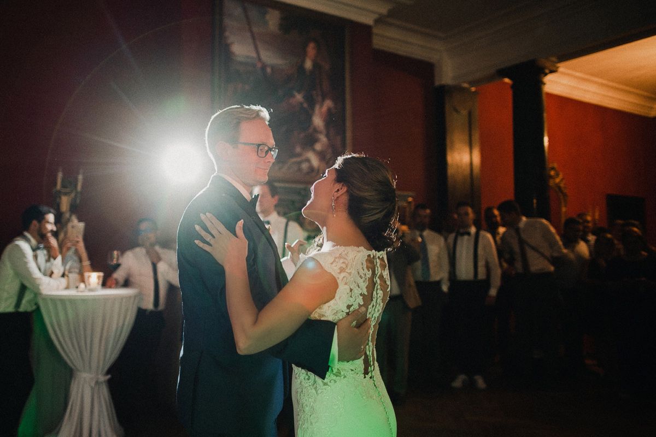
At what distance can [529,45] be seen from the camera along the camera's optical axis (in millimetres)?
6758

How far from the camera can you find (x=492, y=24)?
6973 mm

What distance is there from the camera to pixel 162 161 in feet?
16.9

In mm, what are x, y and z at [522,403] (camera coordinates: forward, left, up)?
(4430, -1623, -1550)

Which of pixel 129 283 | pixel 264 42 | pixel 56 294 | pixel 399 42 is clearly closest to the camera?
pixel 56 294

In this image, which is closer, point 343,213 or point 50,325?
point 343,213

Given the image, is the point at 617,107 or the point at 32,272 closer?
the point at 32,272

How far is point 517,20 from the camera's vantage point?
6.77 m

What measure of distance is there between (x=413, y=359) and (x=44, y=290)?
3.34 metres

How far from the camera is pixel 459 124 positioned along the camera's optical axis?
24.7ft

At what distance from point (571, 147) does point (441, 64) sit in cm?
390

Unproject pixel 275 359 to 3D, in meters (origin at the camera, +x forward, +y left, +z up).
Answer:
(1.62, 0.16, -0.43)

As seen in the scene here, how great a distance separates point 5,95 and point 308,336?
4.45 meters

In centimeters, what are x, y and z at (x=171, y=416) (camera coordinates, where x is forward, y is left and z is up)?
(416, 123, -155)

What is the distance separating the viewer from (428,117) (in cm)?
756

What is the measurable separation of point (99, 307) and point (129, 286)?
1157 mm

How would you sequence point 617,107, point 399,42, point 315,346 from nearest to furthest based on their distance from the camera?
point 315,346 → point 399,42 → point 617,107

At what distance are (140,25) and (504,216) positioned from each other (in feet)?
13.5

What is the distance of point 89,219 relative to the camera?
497 centimetres

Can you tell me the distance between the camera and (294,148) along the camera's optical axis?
5.60 metres

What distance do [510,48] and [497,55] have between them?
22cm

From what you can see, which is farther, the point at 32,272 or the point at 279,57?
the point at 279,57

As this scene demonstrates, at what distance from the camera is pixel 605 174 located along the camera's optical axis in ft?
34.6
